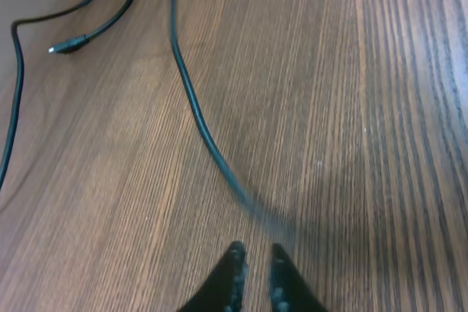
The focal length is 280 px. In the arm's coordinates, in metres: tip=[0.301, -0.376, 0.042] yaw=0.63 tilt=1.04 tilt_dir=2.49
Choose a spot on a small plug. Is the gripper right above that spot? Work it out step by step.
Small plug: pixel (73, 43)
Going straight down, the gripper lands at: (301, 273)
Error right in the picture: about -0.284 m
Error up in the picture: about 0.286 m
Picture right, in the arm's axes = (cos(yaw), sin(yaw)) = (cos(0.63), sin(0.63)) = (0.808, 0.589)
Picture up, in the arm's axes = (-sin(yaw), cos(yaw)) = (-0.589, 0.808)
Move = error right * picture right + error up * picture up = -0.284 * (0.808, 0.589) + 0.286 * (-0.589, 0.808) = (-0.398, 0.064) m
Goal = tip + move = (0.301, -0.376) + (-0.398, 0.064) = (-0.097, -0.312) m
Length of the move = sqrt((-0.398)^2 + 0.064^2) = 0.403 m
Lined up (within 0.02 m)? 0.403 >= 0.02, so no
